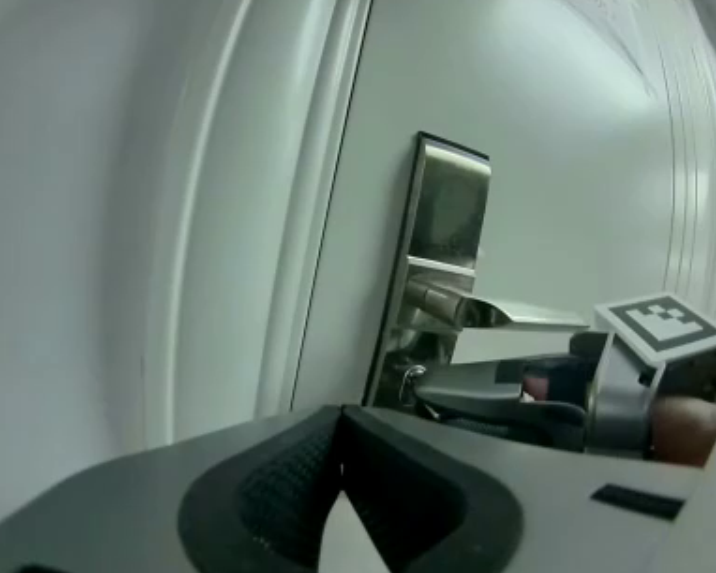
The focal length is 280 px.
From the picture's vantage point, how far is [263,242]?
0.18m

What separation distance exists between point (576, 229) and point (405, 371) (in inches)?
9.55

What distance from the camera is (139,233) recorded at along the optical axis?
152 mm

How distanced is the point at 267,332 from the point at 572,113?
0.38 metres

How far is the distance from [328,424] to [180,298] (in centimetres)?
12.6

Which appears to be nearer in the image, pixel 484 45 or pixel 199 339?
pixel 199 339

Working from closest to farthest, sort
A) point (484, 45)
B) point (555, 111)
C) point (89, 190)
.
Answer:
point (89, 190)
point (484, 45)
point (555, 111)

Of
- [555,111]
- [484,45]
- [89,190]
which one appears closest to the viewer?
[89,190]

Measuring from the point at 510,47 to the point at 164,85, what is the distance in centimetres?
31.5

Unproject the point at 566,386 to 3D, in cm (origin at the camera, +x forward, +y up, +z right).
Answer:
(14.0, -5.8, 11.9)

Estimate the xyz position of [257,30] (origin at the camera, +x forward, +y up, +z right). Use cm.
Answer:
(14.1, 17.3, -6.4)

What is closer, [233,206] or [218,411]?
[233,206]

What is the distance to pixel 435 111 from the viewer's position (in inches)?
8.16

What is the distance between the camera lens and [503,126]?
0.741 ft

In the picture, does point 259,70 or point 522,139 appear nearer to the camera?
point 259,70

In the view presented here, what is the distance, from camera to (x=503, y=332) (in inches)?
10.32

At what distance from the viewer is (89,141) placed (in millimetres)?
136

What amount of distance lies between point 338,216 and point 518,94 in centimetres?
22.0

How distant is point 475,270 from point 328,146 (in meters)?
0.15

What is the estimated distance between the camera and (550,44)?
0.743 feet

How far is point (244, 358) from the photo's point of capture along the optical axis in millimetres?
189

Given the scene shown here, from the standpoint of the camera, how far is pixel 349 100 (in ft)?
0.62

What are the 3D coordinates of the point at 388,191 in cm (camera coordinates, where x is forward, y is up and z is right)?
(20.9, 7.2, 2.4)
